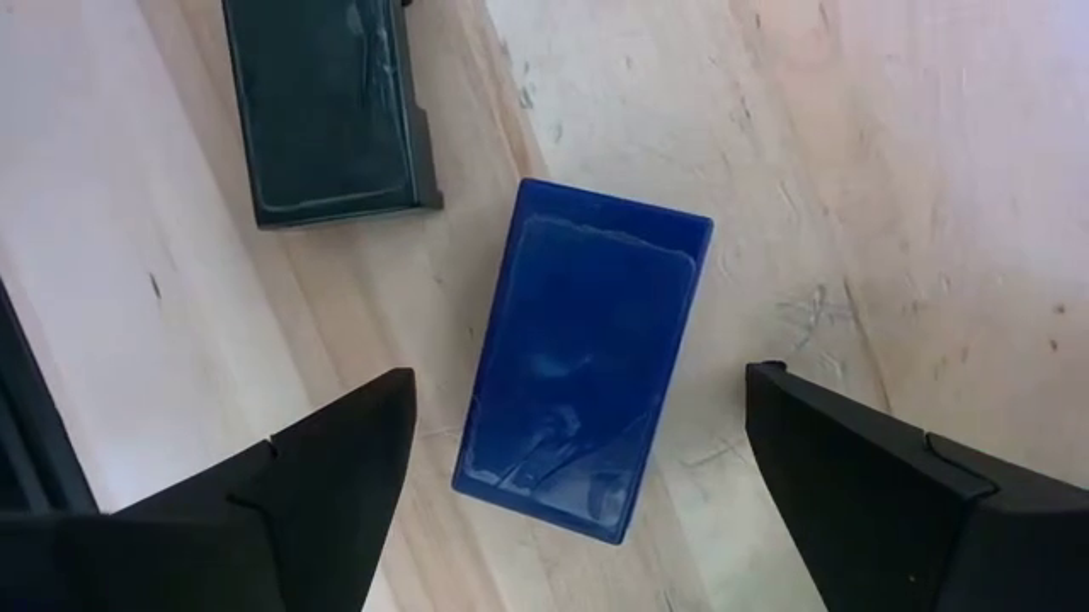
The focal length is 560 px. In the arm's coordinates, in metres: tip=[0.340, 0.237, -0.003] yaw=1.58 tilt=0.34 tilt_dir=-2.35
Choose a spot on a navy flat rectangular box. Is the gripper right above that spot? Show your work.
Navy flat rectangular box: pixel (579, 361)
Spot straight below the gripper: (595, 394)
Error right in the picture ~ -0.001 m
Error up in the picture ~ 0.009 m
Picture right, in the arm's axes = (cos(yaw), sin(yaw)) = (cos(1.58), sin(1.58)) = (-0.009, 1.000)
Picture up, in the arm's axes = (-sin(yaw), cos(yaw)) = (-1.000, -0.009)
Move = error right * picture right + error up * picture up = -0.001 * (-0.009, 1.000) + 0.009 * (-1.000, -0.009) = (-0.009, -0.001) m
Target = tip + move = (0.340, 0.237) + (-0.009, -0.001) = (0.331, 0.236) m
Length of the move = sqrt((-0.009)**2 + (-0.001)**2) = 0.009 m
Lined up (within 0.02 m)? 0.009 < 0.02, so yes
